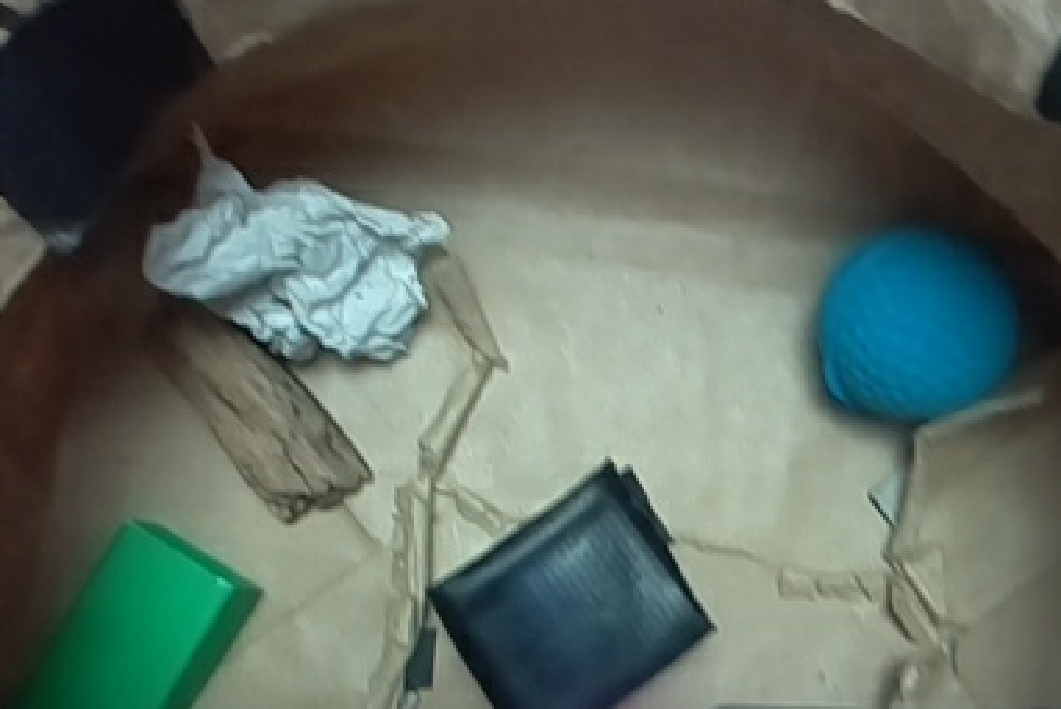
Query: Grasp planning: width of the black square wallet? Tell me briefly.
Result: Best guess: 1.9 inches.
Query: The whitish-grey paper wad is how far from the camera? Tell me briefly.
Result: Close to 7.0 inches.
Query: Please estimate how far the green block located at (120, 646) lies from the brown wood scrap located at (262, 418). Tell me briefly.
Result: ~2.2 inches
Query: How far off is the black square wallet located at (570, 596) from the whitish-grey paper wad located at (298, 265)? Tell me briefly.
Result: It's about 3.3 inches.
